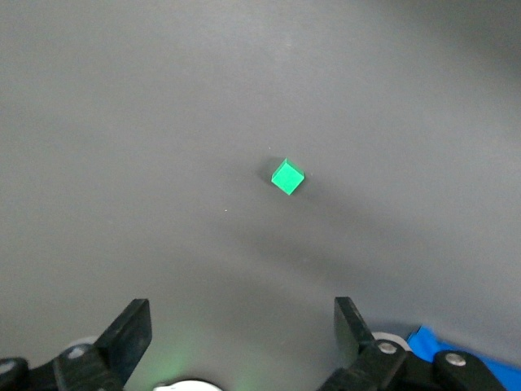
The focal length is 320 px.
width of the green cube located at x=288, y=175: 3.9 centimeters
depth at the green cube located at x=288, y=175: 46.7 centimeters
